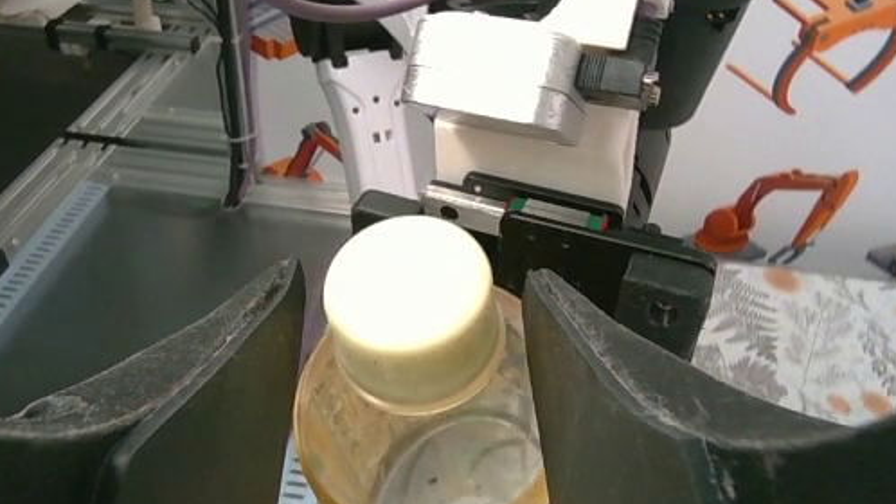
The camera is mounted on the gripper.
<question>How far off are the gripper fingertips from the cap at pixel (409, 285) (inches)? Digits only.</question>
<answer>1.0</answer>
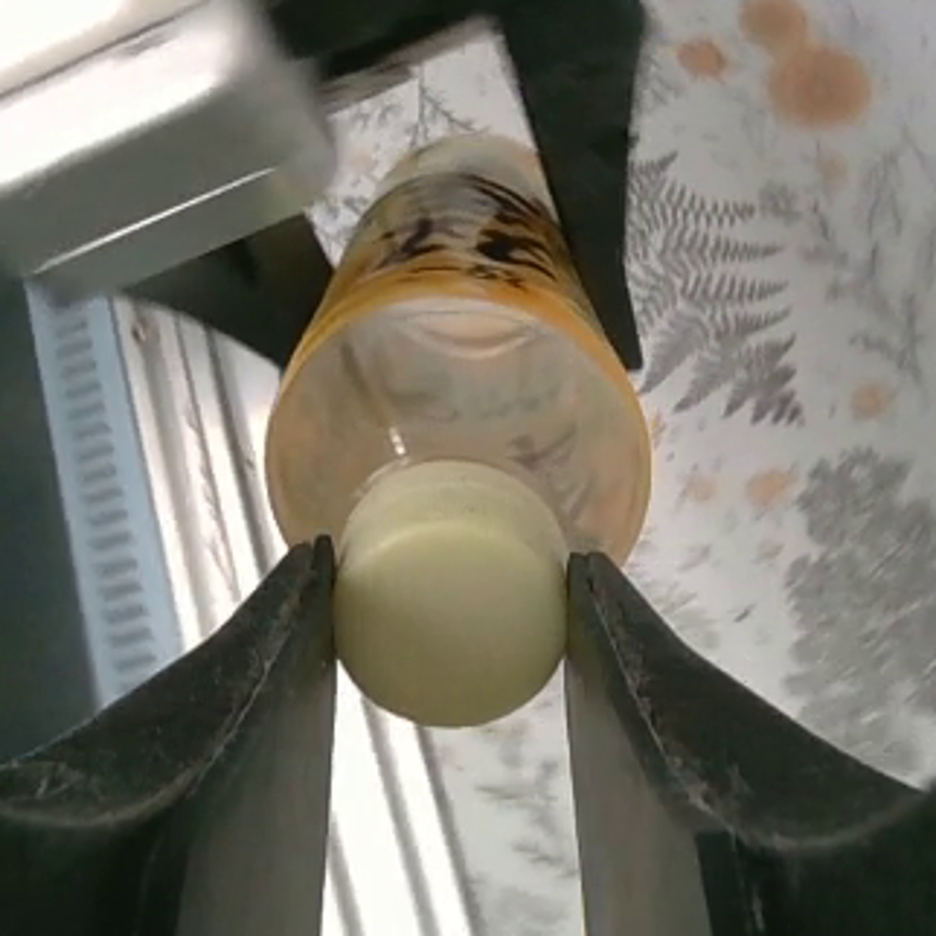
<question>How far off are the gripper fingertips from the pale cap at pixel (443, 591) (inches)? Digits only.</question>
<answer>1.0</answer>
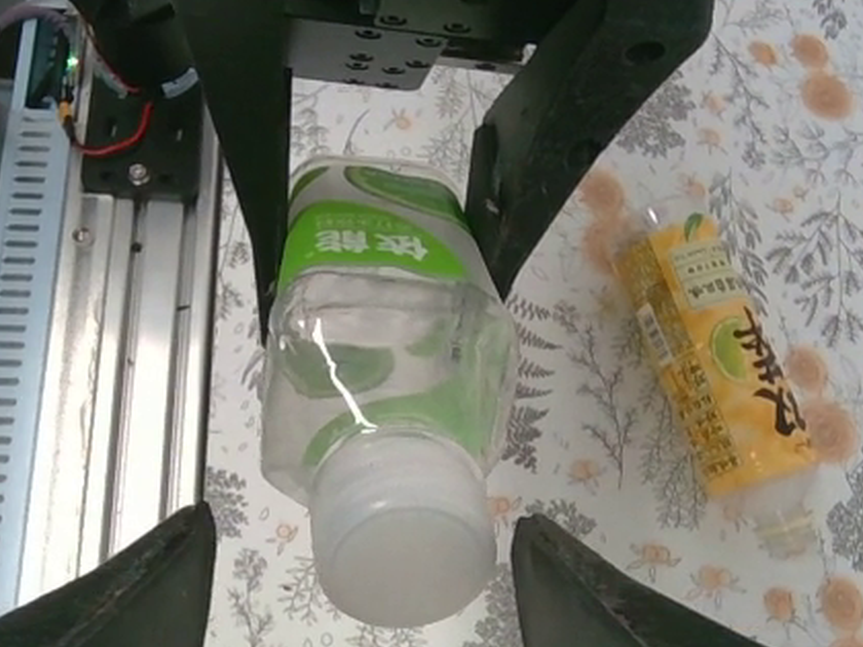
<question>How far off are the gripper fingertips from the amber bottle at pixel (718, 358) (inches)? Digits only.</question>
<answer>14.0</answer>
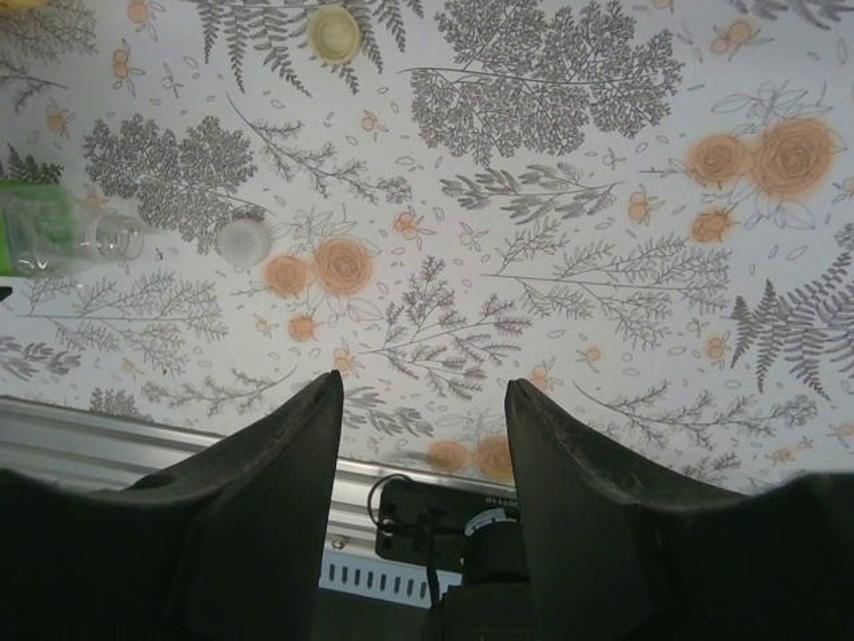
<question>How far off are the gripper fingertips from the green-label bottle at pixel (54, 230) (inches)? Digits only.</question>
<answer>12.7</answer>
